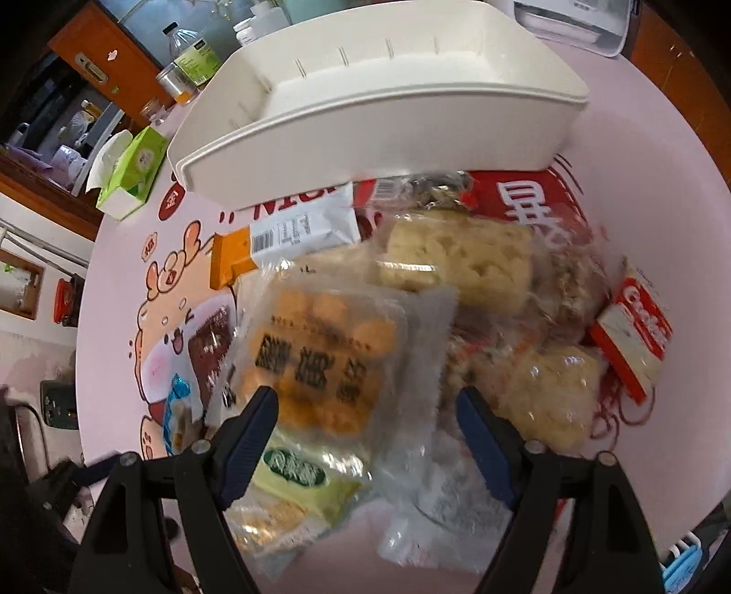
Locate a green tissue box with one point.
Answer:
[133,172]

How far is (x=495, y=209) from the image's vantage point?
0.571 feet

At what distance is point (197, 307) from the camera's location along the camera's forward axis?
0.716 feet

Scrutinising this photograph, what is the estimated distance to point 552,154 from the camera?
0.147 m

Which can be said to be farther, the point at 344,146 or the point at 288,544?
the point at 344,146

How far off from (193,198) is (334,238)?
21.4cm

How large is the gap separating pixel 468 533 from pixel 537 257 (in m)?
0.147

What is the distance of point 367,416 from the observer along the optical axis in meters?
0.114

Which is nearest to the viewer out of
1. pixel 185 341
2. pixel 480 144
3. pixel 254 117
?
pixel 480 144

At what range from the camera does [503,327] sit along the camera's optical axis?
12.9 cm

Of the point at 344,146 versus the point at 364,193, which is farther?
the point at 364,193

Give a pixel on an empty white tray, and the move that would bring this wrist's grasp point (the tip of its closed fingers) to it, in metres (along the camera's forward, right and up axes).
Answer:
(375, 101), offset (-0.011, 0.004, 0.151)

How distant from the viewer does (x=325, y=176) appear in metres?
0.190

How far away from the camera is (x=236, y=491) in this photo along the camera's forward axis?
65 mm

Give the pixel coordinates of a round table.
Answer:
[649, 151]

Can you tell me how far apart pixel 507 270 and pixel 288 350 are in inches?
4.52

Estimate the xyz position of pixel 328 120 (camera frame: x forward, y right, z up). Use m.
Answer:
(0.132, -0.022, 0.112)

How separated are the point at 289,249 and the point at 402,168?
101mm

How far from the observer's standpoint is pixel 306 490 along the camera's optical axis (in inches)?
4.74

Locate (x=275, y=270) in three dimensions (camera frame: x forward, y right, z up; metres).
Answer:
(0.183, -0.063, 0.030)
